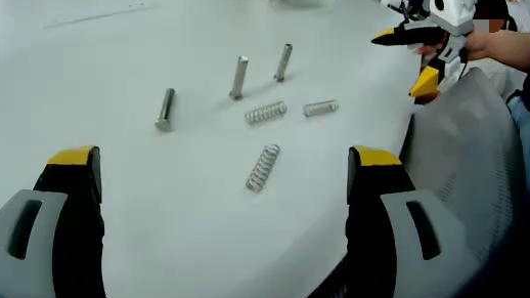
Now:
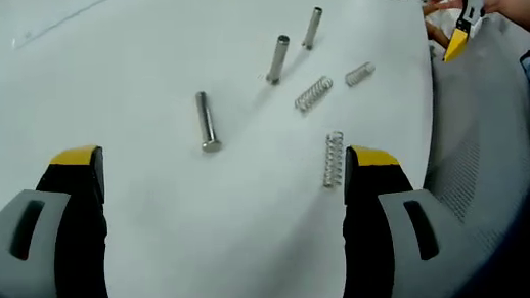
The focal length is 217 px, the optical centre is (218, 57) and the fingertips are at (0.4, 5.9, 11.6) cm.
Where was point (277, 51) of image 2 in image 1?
[238, 70]
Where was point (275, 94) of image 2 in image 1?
[233, 107]
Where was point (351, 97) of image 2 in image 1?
[305, 125]
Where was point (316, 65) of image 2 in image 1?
[281, 93]
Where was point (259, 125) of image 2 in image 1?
[208, 124]
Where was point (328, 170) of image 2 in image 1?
[255, 173]
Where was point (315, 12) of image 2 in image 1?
[286, 48]
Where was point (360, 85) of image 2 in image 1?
[319, 118]
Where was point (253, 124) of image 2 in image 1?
[204, 122]
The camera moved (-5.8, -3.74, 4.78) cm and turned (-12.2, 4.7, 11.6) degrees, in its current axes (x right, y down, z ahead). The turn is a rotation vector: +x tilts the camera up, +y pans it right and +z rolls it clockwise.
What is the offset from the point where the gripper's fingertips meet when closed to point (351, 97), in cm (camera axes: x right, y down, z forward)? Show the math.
In image 1: (305, 125)
Lens distortion: too large to triangulate
Depth by eye ≈ 21.2 cm
Right of the camera ≈ 15.2 cm
Down from the camera ≈ 4.6 cm
Offset = (right, down, depth) - fingertips = (15.2, 4.6, 21.2) - (0.4, 5.9, 11.6) = (14.8, -1.3, 9.6) cm
Between the fingers? no
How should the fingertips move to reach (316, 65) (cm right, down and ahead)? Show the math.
In image 1: (281, 93)
Lens distortion: too large to triangulate
Depth by eye ≈ 25.1 cm
Right of the camera ≈ 12.2 cm
Down from the camera ≈ 1.0 cm
Offset = (right, down, depth) - fingertips = (12.2, 1.0, 25.1) - (0.4, 5.9, 11.6) = (11.8, -4.9, 13.5) cm
Between the fingers? no
